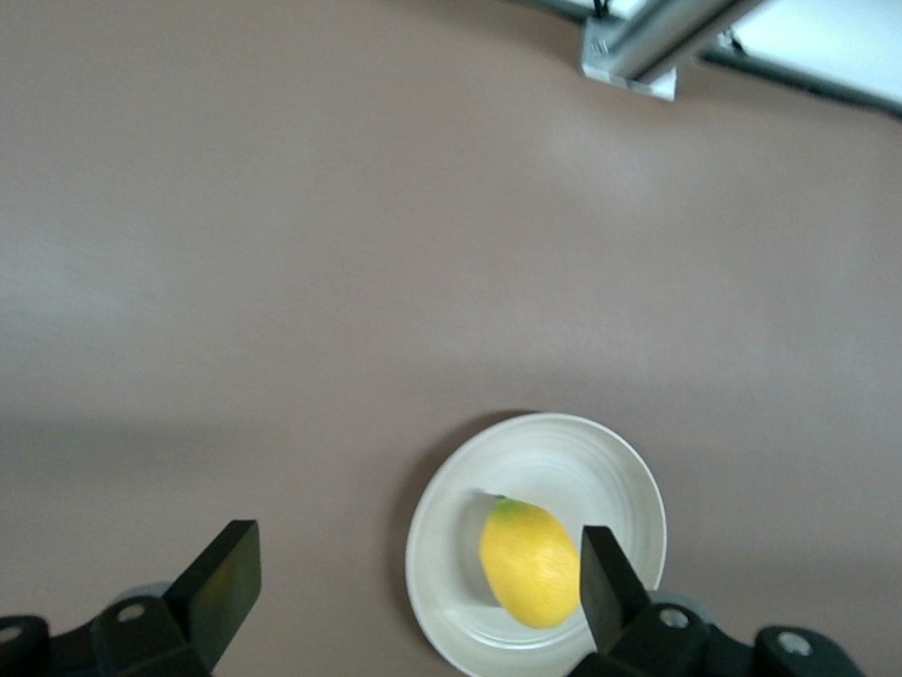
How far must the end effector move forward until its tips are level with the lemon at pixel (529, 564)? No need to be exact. It's 17 centimeters.
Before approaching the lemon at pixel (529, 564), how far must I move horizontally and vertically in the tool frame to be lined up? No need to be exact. Shift 6 centimeters to the right and 9 centimeters down.
